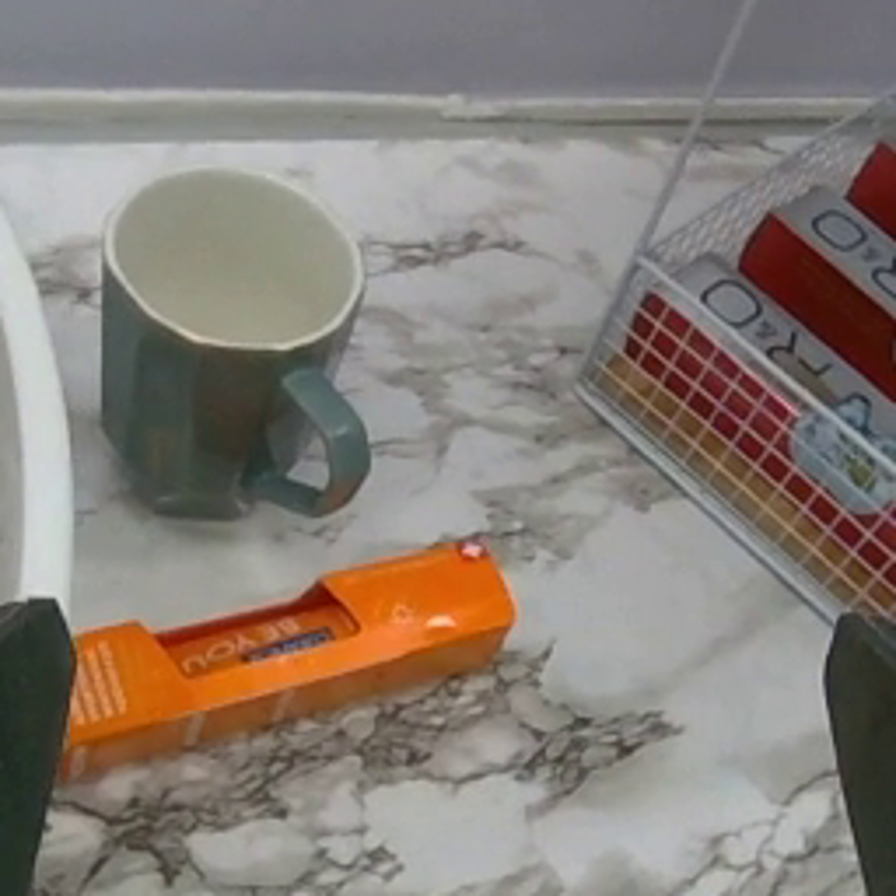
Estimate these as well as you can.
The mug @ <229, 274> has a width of 7.7 cm.
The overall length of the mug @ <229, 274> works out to 12.2 cm.
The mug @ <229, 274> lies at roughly 46.2 cm from the camera.
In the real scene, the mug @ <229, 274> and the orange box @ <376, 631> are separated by 13.0 cm, point to point.
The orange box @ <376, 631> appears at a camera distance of 46.0 cm.
